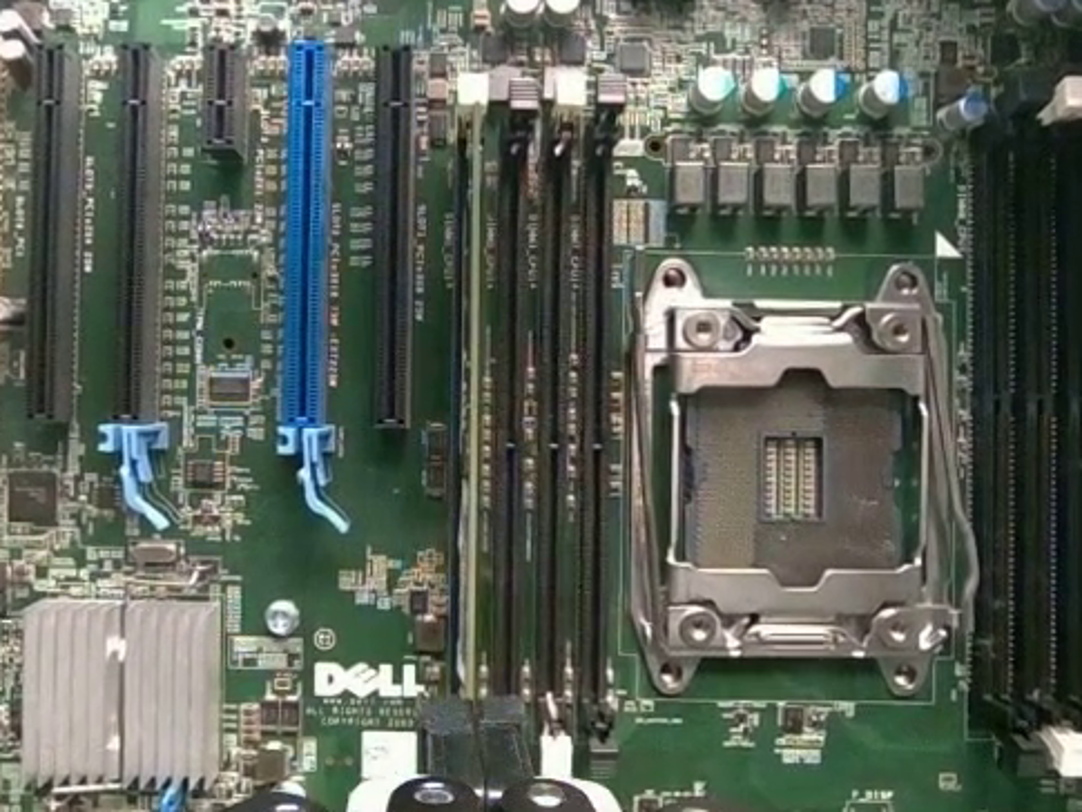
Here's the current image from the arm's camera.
1. For someone facing the lens head-on, which arm, left or right, could reach the CPU socket near (784, 436) without crossing their body?
a) right
b) left
b) left
2. From the viewpoint of someone facing the lens, which side is the heatsink near (121, 674) on when compared to the CPU socket near (784, 436), left or right?
a) right
b) left
a) right
3. Sorting by position in the frame with the highest in the image listed first, which of the CPU socket near (784, 436) or the heatsink near (121, 674) comes first?
a) the CPU socket
b) the heatsink
a) the CPU socket
